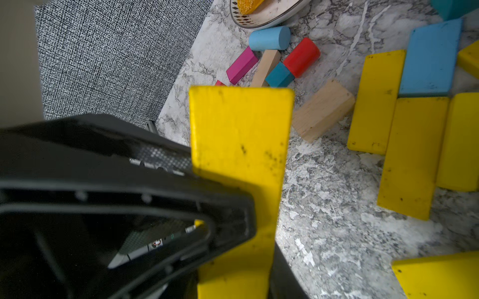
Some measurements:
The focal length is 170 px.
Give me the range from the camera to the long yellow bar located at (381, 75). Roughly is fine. 6 inches.
